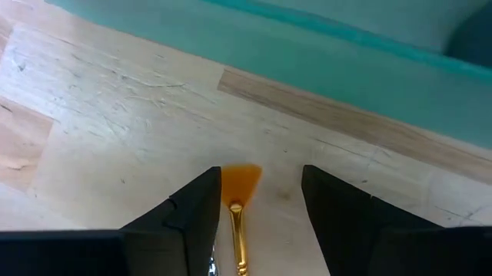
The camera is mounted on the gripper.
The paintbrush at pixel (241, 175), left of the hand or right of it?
left
